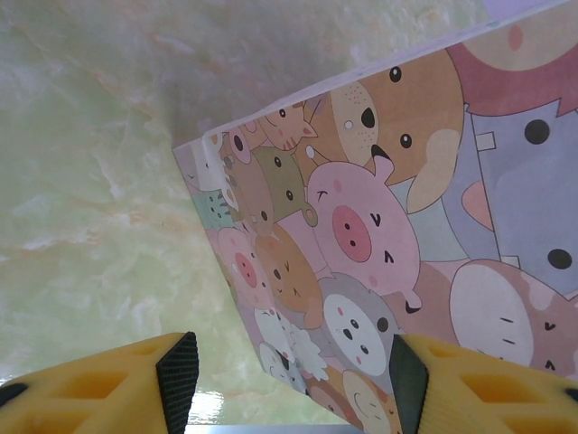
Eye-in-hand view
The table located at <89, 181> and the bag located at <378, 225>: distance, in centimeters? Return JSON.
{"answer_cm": 18.9}

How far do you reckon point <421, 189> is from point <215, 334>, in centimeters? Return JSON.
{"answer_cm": 22.2}

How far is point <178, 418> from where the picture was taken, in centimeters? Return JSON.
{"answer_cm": 8.1}

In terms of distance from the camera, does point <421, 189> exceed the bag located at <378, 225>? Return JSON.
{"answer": false}

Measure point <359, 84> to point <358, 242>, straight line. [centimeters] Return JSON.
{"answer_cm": 6.7}

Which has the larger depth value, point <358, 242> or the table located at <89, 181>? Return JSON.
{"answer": "table located at <89, 181>"}

